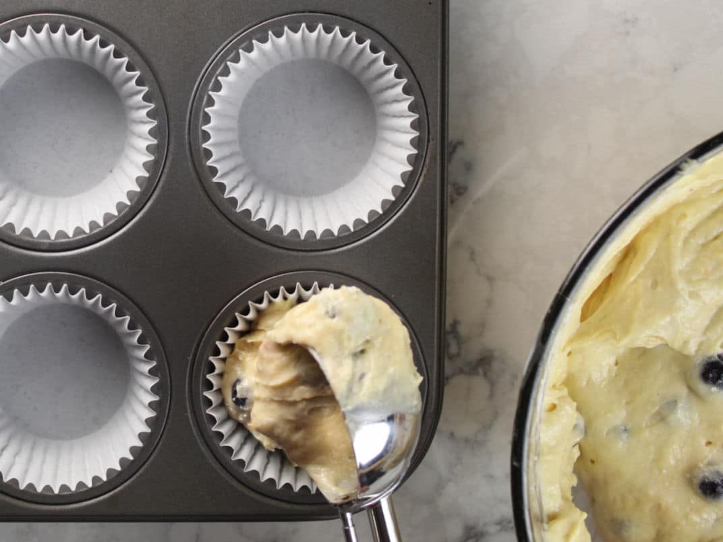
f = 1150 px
A grasp on the muffin tin cavity seen at 212,379 requires a jaw opening of about 6.9 cm.
In this image, the depth of the empty paper liner seen at 50,134 is roughly 36.7 cm.
